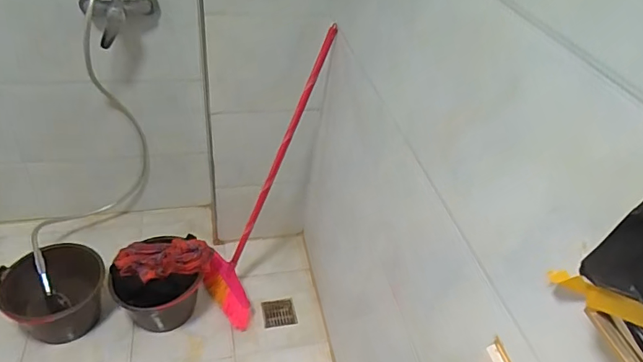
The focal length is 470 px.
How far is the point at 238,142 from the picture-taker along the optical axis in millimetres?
1538

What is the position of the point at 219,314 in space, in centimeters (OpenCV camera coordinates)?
(-32.3, 42.3, 148.1)

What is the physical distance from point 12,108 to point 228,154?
70.1 cm

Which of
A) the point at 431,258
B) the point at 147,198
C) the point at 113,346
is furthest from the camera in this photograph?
the point at 147,198

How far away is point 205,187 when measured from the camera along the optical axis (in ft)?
5.987

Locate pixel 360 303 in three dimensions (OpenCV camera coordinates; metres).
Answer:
(0.118, 0.371, 1.417)

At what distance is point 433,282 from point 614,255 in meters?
0.895

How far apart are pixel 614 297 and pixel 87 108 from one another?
5.250ft

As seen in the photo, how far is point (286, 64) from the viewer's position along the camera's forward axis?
159.6cm

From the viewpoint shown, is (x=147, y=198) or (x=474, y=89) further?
(x=147, y=198)

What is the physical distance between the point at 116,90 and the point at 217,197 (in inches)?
19.26

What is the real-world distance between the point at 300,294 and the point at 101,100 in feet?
3.063

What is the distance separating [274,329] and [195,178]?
2.181 ft

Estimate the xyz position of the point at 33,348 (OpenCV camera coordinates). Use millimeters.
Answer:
(-833, 485, 1351)

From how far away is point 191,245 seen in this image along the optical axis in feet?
4.664

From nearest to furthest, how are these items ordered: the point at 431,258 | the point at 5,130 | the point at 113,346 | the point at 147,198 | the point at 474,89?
the point at 474,89, the point at 431,258, the point at 113,346, the point at 5,130, the point at 147,198

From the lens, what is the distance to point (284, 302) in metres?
1.584

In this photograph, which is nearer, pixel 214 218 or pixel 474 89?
pixel 474 89

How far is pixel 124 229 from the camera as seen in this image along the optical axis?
1.784m

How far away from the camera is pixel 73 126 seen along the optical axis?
5.228 feet

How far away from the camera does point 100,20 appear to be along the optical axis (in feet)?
4.371

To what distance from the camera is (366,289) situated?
140.4cm
